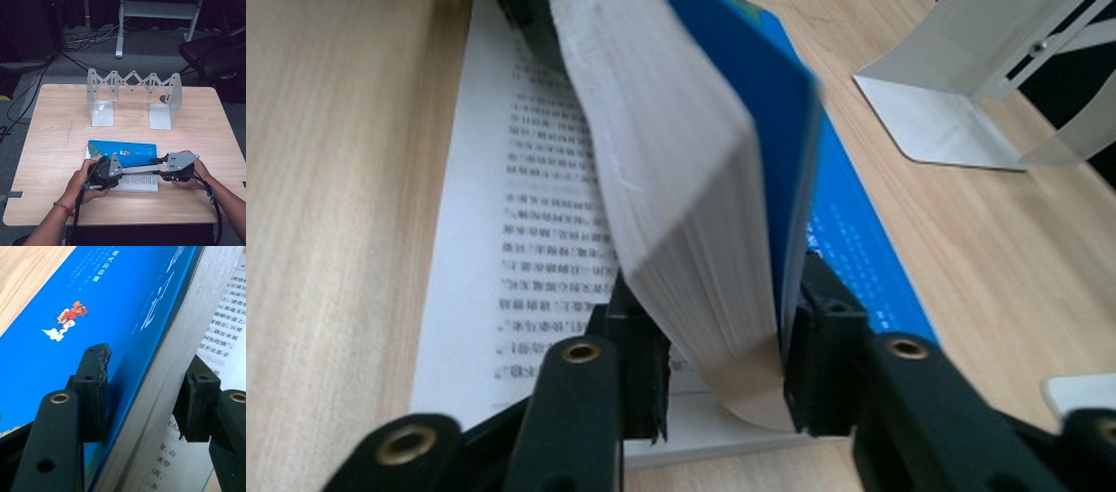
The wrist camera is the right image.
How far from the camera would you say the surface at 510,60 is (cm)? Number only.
21.3
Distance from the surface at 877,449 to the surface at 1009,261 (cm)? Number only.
25.3
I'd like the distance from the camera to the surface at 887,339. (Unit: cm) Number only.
7.1
